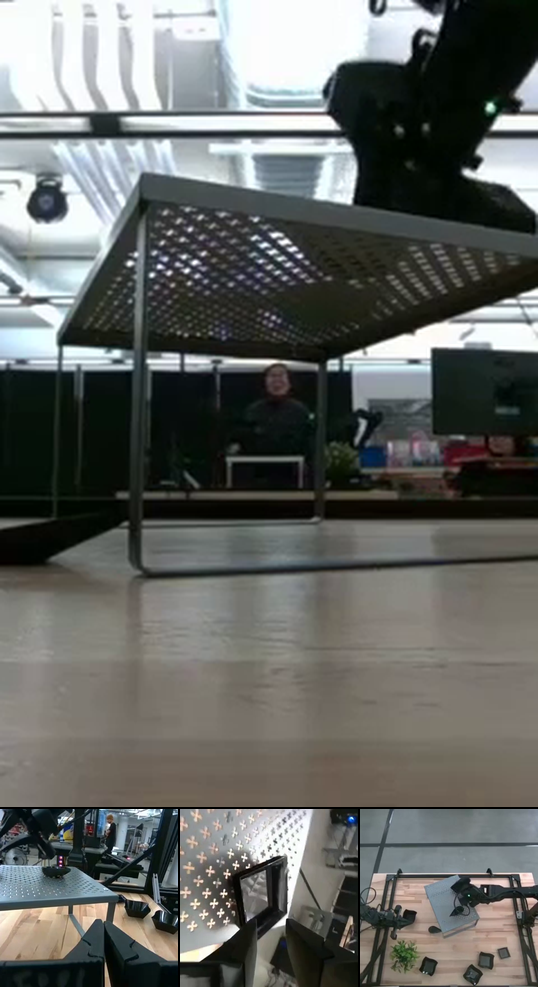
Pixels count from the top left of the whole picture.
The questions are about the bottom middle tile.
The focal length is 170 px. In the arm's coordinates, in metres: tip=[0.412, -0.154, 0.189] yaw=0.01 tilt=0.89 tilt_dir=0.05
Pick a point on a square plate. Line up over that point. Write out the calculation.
Square plate: at (262, 892)
Going straight down, the gripper lands at: (225, 910)
Gap right in the image ≈ 0.054 m
Gap up in the image ≈ 0.003 m
Image right, in the arm's axes = (cos(yaw), sin(yaw)) = (cos(0.01), sin(0.01)) = (1.000, 0.010)
Image up, in the arm's axes = (-sin(yaw), cos(yaw)) = (-0.010, 1.000)
Move = gap right × image right + gap up × image up = 0.054 × (1.000, 0.010) + 0.003 × (-0.010, 1.000) = (0.054, 0.004) m
Target = tip + move = (0.412, -0.154) + (0.054, 0.004) = (0.466, -0.150) m
Length of the move = √(0.054² + 0.004²) = 0.054 m
Lined up before moving (within 0.02 m)? 0.054 ≥ 0.02, so no
